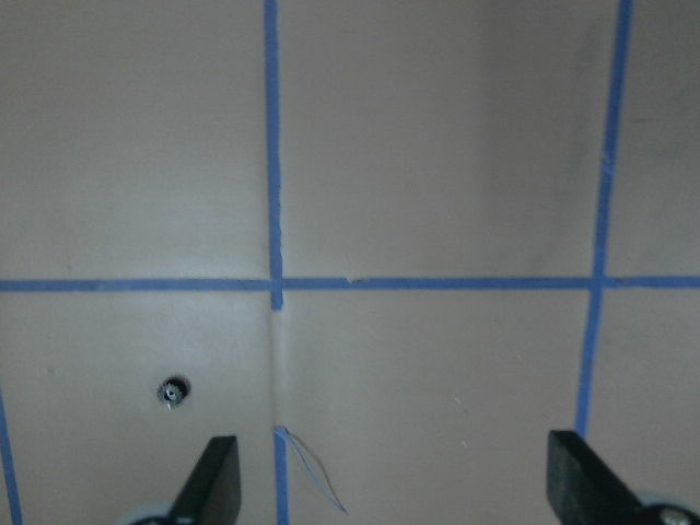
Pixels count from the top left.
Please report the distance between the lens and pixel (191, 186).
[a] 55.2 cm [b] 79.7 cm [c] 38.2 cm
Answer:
[c] 38.2 cm
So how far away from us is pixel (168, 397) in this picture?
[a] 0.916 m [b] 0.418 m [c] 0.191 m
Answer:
[b] 0.418 m
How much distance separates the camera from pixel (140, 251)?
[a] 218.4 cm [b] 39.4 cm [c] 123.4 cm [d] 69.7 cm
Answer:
[b] 39.4 cm
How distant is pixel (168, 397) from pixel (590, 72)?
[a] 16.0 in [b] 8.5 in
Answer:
[a] 16.0 in
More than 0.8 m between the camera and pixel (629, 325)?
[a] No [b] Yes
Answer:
[a] No
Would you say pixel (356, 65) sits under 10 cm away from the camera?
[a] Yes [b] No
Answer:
[b] No
